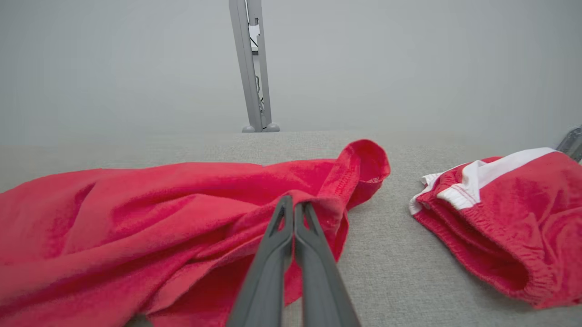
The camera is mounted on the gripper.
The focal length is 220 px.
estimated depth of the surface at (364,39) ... 20.7 in
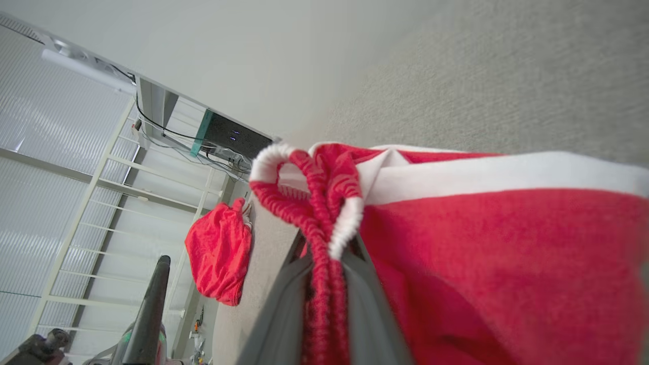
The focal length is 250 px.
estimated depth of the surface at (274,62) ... 26.5 in
